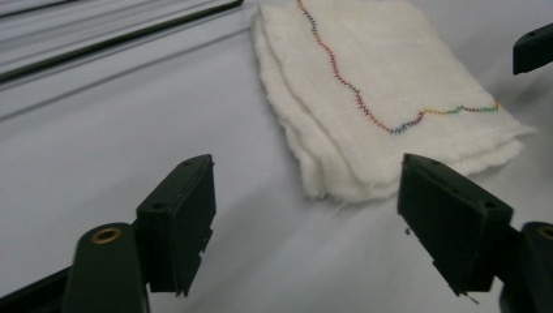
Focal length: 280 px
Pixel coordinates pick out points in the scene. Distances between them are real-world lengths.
(1) Distance from the spot at 371,115 to the spot at 350,90?
Solution: Around 19 mm
(2) Distance from the spot at 510,72 to the spot at 254,273?
Solution: Around 247 mm
(3) Distance from the spot at 251,269 to the spot at 373,89?
Solution: Around 119 mm
(4) Between the spot at 403,262 and the spot at 510,72, which is at greater depth?
Solution: The spot at 510,72
(5) Is the spot at 251,269 more distant from the camera than 51 mm?
Solution: Yes
(6) Give me the depth of the spot at 373,89.
Solution: Around 165 mm
(7) How far away does the spot at 350,90 sit from the point where this was shot?
Solution: Around 162 mm
